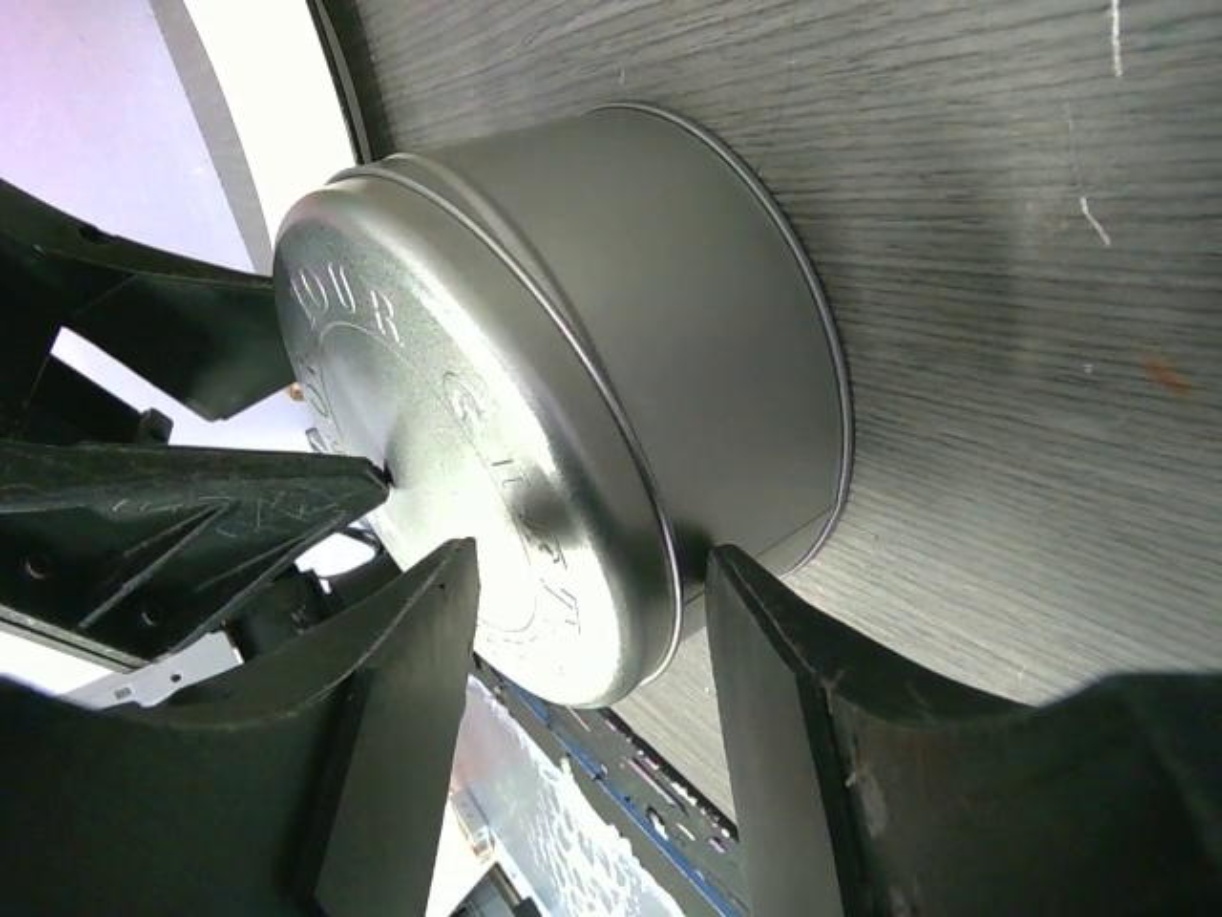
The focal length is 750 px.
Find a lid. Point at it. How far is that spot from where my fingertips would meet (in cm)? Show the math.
Where the fingertips would meet: pixel (589, 557), depth ≈ 14.9 cm
Lid: pixel (434, 363), depth ≈ 13.9 cm
Forward = object depth - fingertip depth = 13.9 - 14.9 = -1.0 cm
Right of the fingertips ≈ -2.9 cm
Down from the fingertips ≈ -3.7 cm
Straight-line distance = √(forward² + right² + down²) = √((-1.0)² + (-2.9)² + (-3.7)²) = 4.8 cm
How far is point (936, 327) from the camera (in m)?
0.13
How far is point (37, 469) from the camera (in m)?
0.16
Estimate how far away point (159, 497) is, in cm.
17.2
